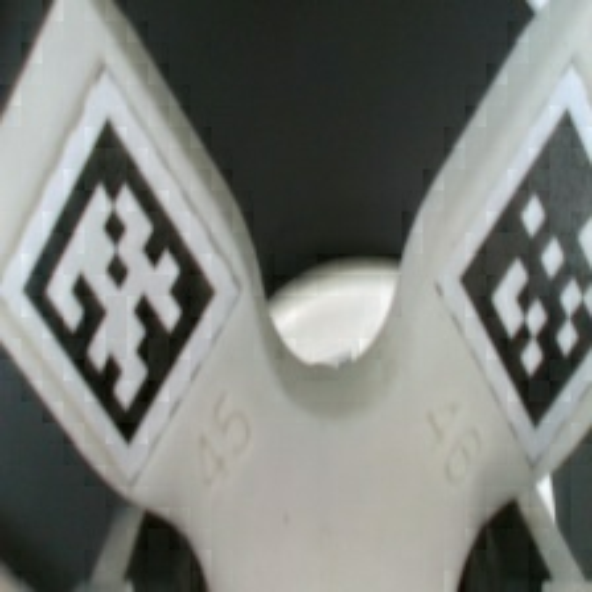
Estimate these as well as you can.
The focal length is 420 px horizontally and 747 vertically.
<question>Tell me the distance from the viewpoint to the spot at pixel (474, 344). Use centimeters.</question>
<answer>6.5 cm</answer>
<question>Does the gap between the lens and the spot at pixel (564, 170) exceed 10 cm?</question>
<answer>no</answer>
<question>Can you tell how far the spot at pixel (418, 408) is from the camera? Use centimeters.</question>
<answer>6.6 cm</answer>
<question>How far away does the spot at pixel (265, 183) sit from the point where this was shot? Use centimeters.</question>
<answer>20.2 cm</answer>
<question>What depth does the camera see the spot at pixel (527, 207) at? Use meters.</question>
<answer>0.061 m</answer>
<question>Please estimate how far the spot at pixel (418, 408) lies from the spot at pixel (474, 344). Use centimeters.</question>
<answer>1.0 cm</answer>
